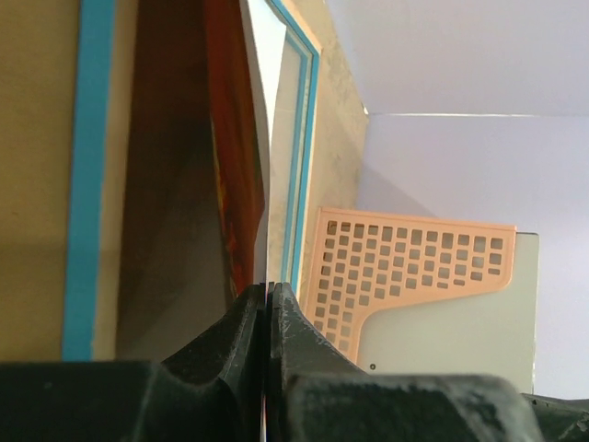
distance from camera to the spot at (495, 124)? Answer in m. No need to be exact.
~0.88 m
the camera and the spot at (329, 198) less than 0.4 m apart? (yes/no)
No
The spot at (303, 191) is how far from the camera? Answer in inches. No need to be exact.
~20 in
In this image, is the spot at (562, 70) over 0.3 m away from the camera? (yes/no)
Yes
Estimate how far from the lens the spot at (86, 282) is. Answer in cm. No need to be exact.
~19 cm
